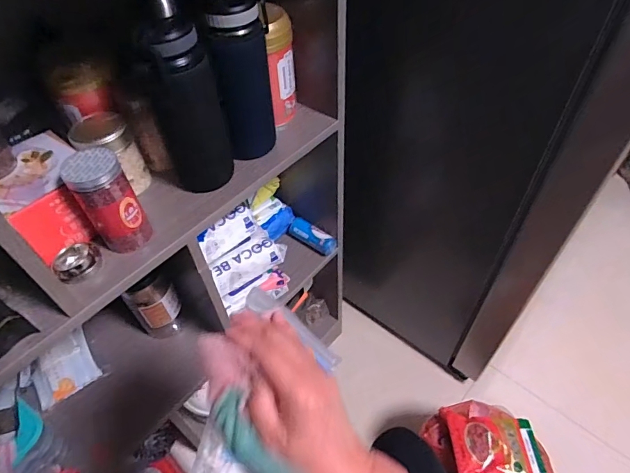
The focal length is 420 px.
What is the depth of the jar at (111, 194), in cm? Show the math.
Opposite edges: (78, 151), (142, 246)
Physical size ≈ 13.7 cm
Size in pixels = √((142 − 78)² + (246 − 151)²) = 115 px
Distance from the camera = focal length × physical size ÷ size in pixels = 420 × 13.7 ÷ 115 = 50.0 cm
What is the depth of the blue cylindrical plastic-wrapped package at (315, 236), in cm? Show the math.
Opposite edges: (291, 223), (335, 250)
Physical size ≈ 11.9 cm
Size in pixels = √((335 − 291)² + (250 − 223)²) = 52 px
Distance from the camera = focal length × physical size ÷ size in pixels = 420 × 11.9 ÷ 52 = 96.1 cm
